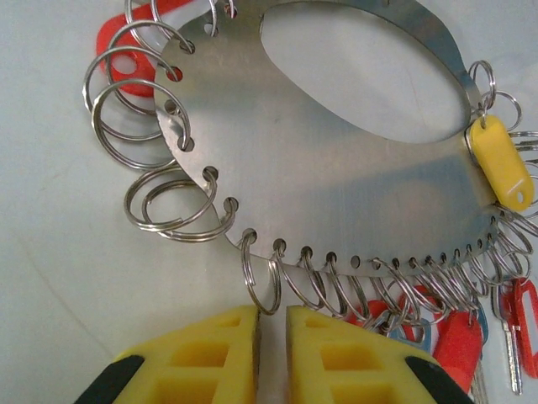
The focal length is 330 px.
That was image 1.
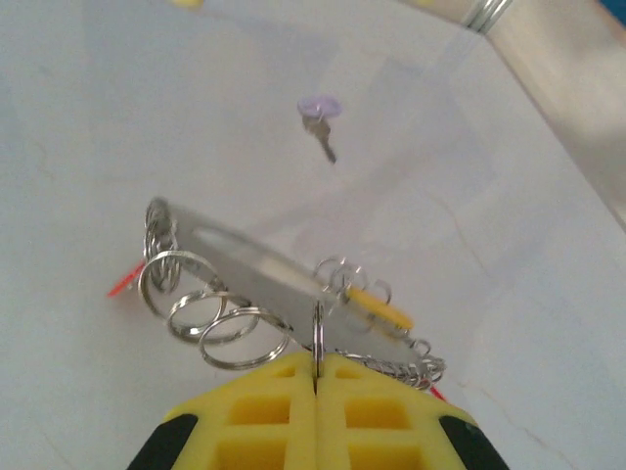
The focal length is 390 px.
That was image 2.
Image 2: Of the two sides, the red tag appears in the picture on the left.
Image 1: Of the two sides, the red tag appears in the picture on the right.
